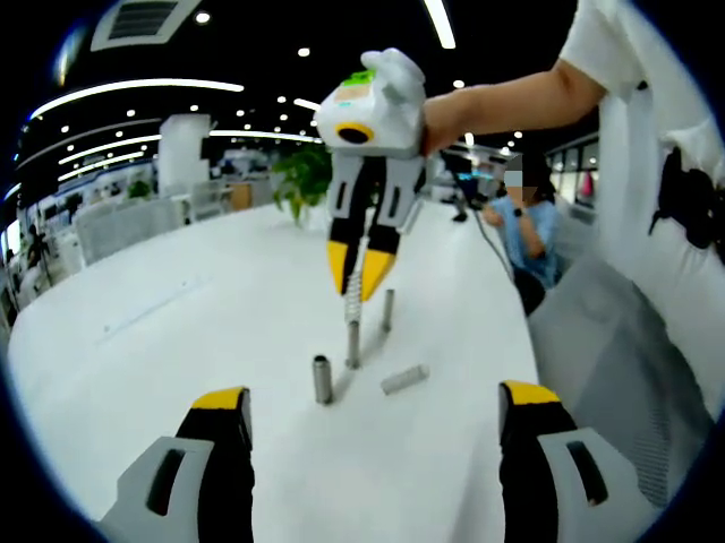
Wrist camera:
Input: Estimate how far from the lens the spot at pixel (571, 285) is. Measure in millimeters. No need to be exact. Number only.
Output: 279
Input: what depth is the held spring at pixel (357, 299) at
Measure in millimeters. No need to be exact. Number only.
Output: 215
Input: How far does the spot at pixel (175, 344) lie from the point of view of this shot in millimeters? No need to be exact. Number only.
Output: 232
